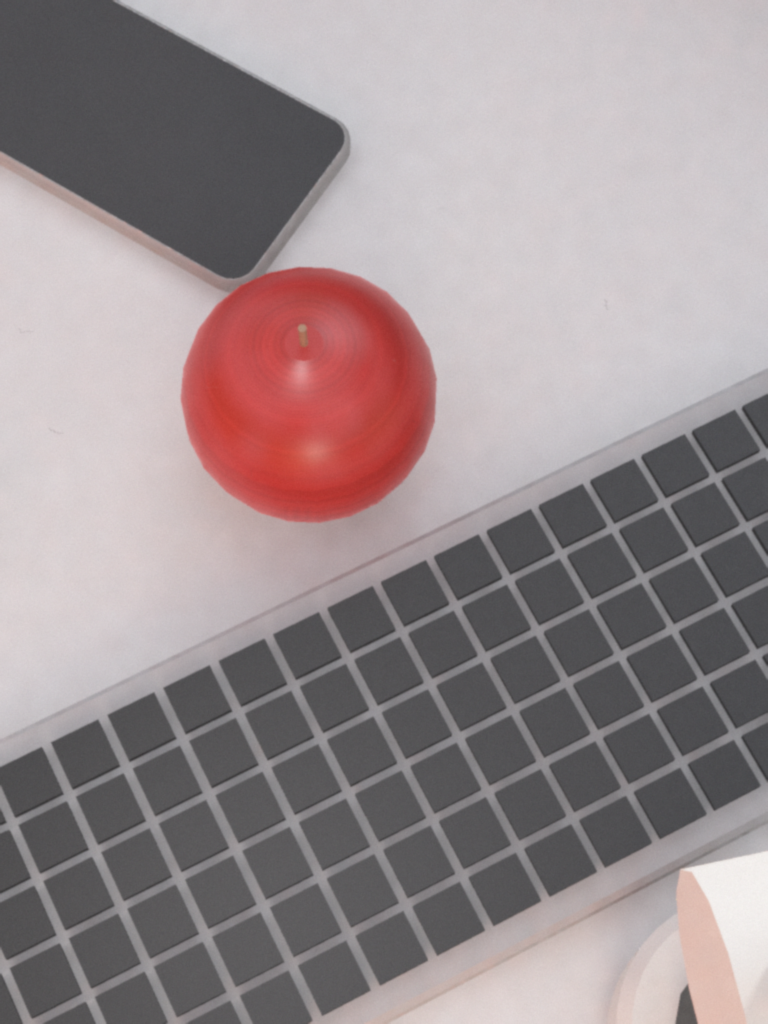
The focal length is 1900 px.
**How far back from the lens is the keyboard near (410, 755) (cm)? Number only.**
58.2

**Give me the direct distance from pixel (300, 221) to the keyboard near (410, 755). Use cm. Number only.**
19.7

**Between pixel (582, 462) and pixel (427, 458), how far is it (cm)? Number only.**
5.3

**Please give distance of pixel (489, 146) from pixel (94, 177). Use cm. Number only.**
14.0

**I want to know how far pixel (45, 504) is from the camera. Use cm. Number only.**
63.0

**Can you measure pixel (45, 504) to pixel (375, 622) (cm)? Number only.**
12.0

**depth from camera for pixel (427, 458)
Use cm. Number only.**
63.4

